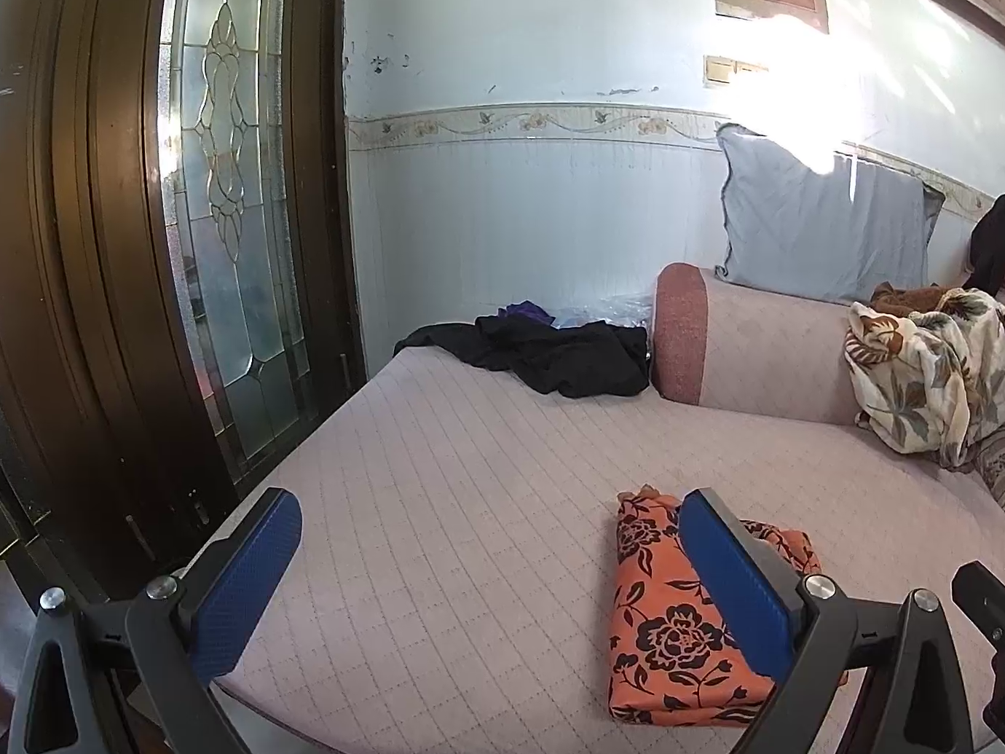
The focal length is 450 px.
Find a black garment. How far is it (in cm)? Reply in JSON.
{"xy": [591, 359], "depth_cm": 80.6}
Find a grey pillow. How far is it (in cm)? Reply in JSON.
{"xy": [810, 234], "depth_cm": 77.4}
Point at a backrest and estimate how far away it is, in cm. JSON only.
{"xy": [745, 350], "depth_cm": 78.0}
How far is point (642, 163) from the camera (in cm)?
96.1
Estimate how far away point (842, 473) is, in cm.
56.4
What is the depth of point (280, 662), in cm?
33.7
